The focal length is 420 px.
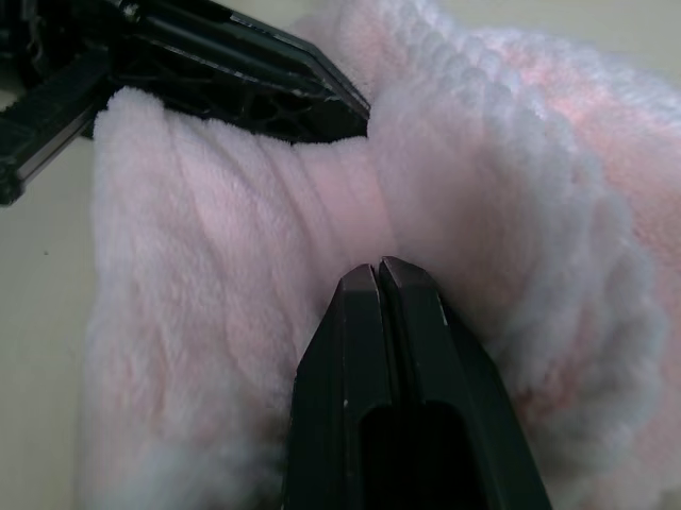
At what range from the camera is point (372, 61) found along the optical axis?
109mm

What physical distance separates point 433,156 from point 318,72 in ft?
0.142

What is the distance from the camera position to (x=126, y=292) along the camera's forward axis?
0.065 meters

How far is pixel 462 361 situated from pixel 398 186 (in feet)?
0.145

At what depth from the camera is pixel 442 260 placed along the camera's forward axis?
79mm

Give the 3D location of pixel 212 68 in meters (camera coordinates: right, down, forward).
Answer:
(-0.029, -0.043, 0.098)

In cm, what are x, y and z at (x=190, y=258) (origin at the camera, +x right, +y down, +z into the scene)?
(-2.5, 0.1, 7.3)

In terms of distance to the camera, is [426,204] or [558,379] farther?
[426,204]

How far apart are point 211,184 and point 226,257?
1.9 centimetres

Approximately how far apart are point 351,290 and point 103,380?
1.53 inches

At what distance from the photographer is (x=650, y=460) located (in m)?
0.056

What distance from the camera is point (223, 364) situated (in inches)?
2.52

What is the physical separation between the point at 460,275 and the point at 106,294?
2.31 inches

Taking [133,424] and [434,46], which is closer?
[133,424]

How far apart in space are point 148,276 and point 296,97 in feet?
0.196

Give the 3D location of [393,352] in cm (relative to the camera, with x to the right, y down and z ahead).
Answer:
(0.9, 1.5, 6.4)

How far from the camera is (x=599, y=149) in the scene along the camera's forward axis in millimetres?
75

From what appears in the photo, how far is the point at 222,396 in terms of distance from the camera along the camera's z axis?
0.061 metres

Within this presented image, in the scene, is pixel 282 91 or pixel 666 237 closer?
pixel 666 237

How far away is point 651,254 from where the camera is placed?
0.205 feet

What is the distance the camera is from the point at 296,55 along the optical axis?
10.5 cm
